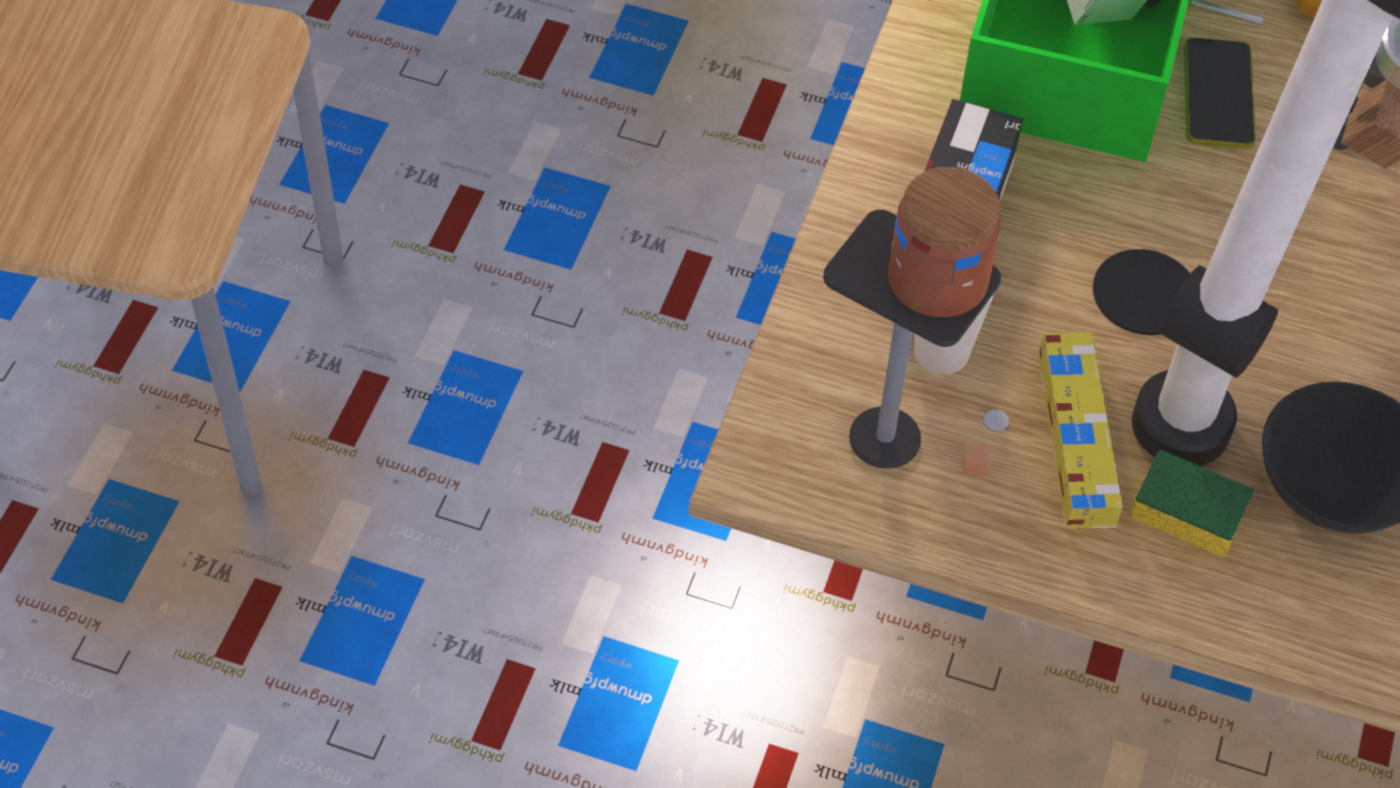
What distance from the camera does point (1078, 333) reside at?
2.211m

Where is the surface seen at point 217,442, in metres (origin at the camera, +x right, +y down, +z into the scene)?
(-0.630, 0.063, 3.027)

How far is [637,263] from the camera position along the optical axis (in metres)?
3.210

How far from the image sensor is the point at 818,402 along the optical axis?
2203 mm

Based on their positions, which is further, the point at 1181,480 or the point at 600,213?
the point at 600,213

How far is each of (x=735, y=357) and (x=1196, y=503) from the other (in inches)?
43.43

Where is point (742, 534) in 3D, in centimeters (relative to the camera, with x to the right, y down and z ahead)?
(5.4, 18.0, 296.9)

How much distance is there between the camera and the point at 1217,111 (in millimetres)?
2413

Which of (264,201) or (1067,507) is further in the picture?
(264,201)

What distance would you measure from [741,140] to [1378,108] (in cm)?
125.9

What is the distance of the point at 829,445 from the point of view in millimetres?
2176

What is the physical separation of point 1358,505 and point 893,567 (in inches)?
17.29

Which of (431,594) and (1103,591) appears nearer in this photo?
(1103,591)

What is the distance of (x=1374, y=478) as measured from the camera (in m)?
2.165

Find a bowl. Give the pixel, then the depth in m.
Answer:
[1336, 456], 2.179 m

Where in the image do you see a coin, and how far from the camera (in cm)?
(996, 420), 219.5 cm

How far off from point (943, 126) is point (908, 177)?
77 mm

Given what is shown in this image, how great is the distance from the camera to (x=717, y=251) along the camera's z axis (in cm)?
322.6

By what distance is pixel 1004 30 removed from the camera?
2477mm
